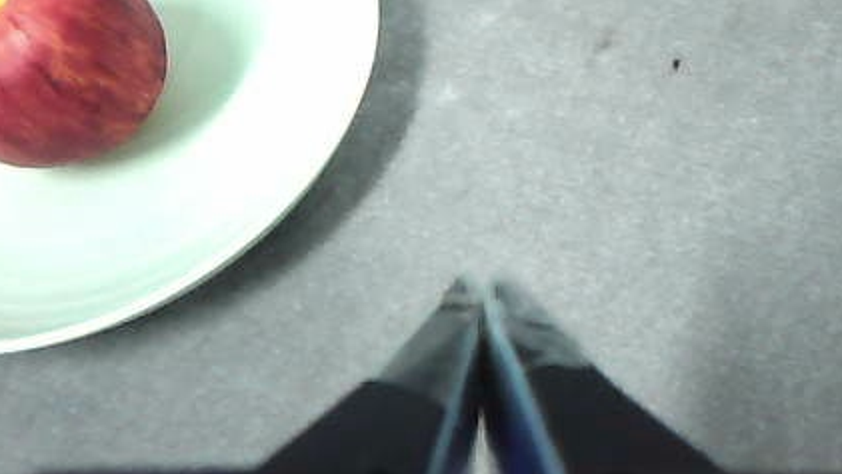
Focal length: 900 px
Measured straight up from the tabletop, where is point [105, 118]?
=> Around 0.033 m.
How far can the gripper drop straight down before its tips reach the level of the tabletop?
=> Around 0.115 m.
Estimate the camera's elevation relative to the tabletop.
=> Around 0.241 m.
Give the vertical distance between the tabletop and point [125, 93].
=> Around 0.035 m.
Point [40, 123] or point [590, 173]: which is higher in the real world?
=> Point [40, 123].
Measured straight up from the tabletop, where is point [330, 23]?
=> Around 0.015 m.
